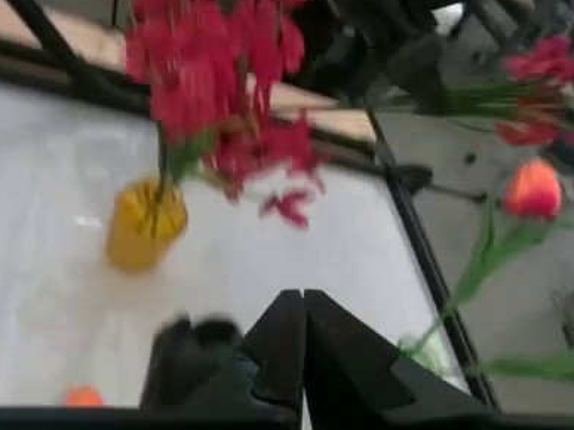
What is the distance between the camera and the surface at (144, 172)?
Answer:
Around 0.585m.
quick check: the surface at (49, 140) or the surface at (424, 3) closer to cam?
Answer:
The surface at (424, 3).
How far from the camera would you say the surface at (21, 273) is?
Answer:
Around 0.433m.
